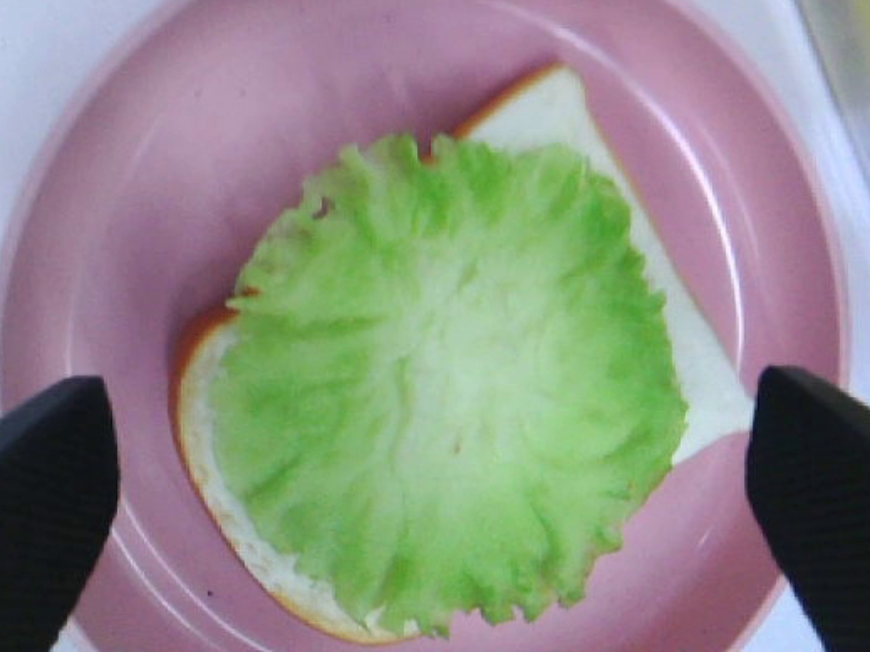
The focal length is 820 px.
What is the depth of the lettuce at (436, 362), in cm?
20.1
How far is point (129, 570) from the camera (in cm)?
20.3
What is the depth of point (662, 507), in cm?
23.5
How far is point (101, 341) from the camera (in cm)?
20.0
